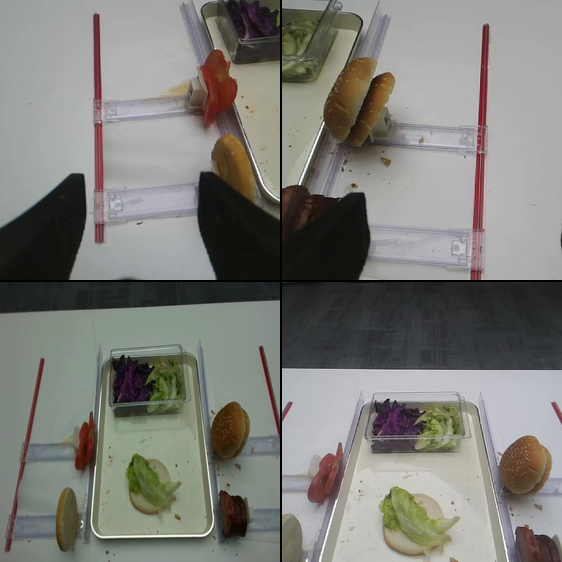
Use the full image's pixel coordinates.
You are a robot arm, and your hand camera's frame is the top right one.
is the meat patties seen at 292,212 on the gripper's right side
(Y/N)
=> N
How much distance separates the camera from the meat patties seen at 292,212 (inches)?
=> Its depth is about 10.7in.
